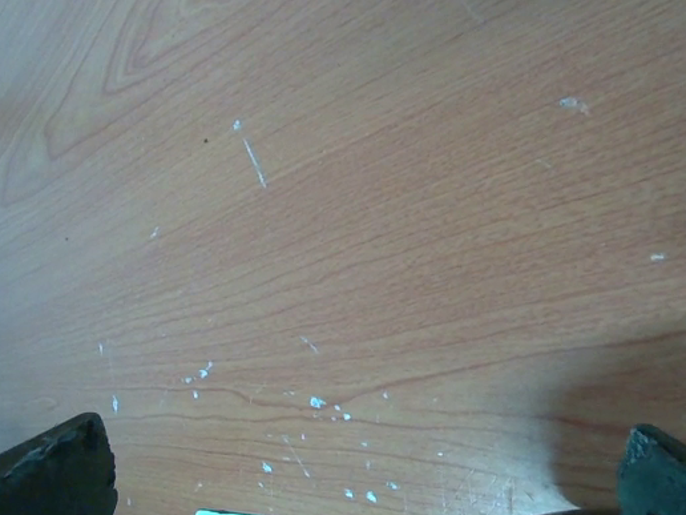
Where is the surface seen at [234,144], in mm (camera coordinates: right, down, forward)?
(-48, -50, 232)

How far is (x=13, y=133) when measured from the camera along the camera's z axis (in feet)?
1.28

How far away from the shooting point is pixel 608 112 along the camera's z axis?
134 mm

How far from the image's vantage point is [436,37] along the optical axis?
162mm

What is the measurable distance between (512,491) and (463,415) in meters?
0.03

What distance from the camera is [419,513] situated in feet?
0.64

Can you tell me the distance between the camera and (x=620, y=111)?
13.2cm

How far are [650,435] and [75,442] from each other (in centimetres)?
9.4

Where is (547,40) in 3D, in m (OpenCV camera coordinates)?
(0.056, -0.060, 0.141)

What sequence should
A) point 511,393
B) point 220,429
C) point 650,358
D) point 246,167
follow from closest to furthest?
1. point 650,358
2. point 511,393
3. point 246,167
4. point 220,429

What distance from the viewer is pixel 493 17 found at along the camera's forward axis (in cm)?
15.0

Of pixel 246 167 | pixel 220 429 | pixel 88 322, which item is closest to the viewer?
pixel 246 167

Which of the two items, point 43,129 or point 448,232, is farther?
point 43,129

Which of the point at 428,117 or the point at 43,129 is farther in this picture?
the point at 43,129

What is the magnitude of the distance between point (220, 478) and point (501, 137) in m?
0.23

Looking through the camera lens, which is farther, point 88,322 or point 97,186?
point 88,322

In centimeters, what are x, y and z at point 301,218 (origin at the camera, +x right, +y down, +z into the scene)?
(-1.7, -1.6, 21.2)

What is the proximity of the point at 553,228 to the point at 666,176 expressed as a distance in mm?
31

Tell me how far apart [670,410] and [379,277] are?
0.10 metres

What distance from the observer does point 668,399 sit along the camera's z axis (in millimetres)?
134

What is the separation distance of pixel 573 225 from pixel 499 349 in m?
0.05

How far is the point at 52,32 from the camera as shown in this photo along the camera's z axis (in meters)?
0.33

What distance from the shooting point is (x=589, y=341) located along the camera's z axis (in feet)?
0.48
